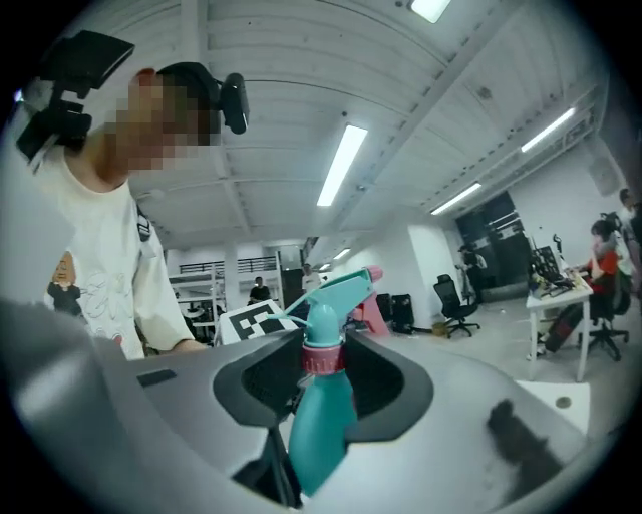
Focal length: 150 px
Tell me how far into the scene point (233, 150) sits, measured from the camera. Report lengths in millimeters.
Roughly 1477 mm from the viewpoint.
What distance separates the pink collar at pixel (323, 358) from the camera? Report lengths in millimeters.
Its depth is about 93 mm.
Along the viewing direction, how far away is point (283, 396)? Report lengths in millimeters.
I'd say 74 mm.
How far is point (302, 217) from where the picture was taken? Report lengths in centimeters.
Point (302, 217) sits about 328.5 cm away.
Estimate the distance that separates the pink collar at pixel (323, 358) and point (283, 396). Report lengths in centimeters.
Estimated: 3.6 cm.
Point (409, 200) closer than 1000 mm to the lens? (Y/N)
N.
